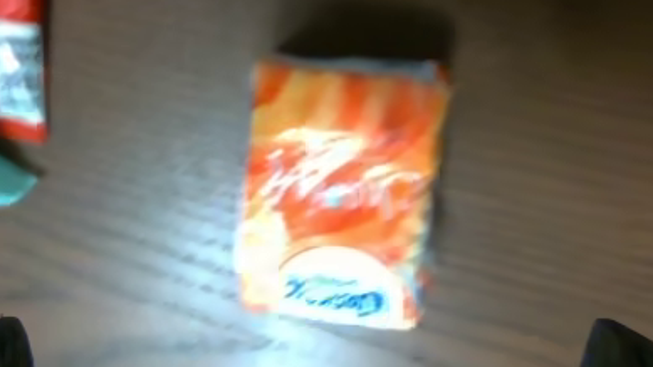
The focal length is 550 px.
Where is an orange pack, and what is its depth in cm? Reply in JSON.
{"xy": [348, 114], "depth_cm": 13.9}
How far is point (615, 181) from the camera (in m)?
0.164
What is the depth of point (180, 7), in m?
0.169
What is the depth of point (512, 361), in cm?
18.2
